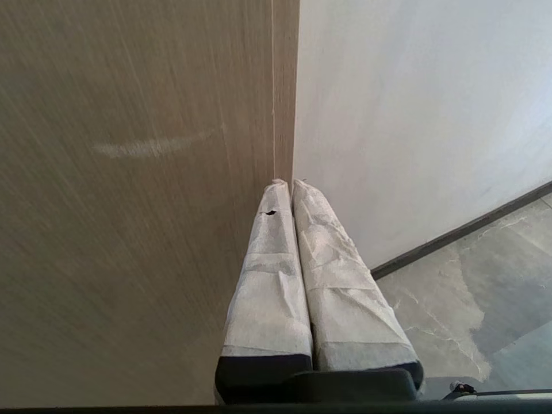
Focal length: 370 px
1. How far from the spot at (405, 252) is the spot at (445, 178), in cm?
24.6
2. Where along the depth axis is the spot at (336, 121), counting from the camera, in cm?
39.8
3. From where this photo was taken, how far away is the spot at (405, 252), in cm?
83.4
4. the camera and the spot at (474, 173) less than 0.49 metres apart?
No
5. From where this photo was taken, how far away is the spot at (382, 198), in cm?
58.1
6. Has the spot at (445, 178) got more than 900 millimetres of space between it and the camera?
No
